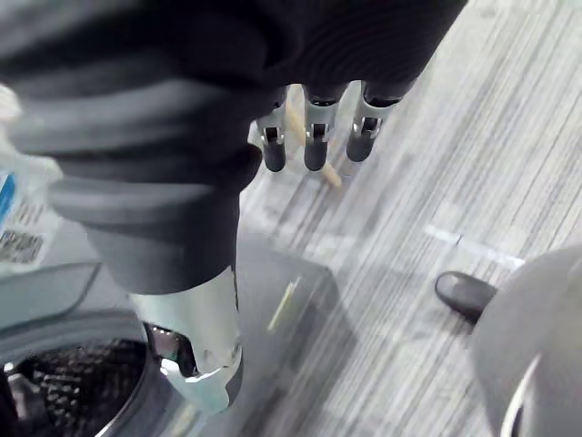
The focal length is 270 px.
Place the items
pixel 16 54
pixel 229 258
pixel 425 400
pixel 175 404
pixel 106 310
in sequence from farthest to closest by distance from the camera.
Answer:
1. pixel 425 400
2. pixel 175 404
3. pixel 106 310
4. pixel 229 258
5. pixel 16 54

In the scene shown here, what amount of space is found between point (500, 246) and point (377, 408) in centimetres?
37.6

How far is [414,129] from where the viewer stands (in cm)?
61.1

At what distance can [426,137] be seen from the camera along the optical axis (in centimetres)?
59.6

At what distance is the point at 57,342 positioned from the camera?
0.739 feet

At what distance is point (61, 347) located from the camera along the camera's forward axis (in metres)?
0.230

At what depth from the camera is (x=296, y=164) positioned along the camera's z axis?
29.41 inches

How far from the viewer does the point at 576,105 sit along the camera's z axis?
0.482 meters

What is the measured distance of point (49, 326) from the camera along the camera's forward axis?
0.710 feet

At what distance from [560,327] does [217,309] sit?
206 mm

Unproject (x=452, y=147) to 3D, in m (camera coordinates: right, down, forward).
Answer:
(0.348, -0.167, 0.566)

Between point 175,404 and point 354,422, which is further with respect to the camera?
point 354,422

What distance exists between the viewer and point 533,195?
48.7 centimetres

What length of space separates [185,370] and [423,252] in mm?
571

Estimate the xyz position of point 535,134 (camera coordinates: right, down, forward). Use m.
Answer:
(0.467, -0.176, 0.504)

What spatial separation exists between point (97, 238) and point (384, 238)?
596 mm

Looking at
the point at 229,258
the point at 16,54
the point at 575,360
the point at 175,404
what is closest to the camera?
the point at 16,54

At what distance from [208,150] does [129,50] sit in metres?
0.016

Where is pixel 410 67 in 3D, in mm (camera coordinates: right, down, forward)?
(32, -41, 70)

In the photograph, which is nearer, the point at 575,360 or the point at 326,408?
the point at 575,360

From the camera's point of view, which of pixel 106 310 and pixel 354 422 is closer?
pixel 106 310

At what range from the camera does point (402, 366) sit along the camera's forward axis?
1.703ft
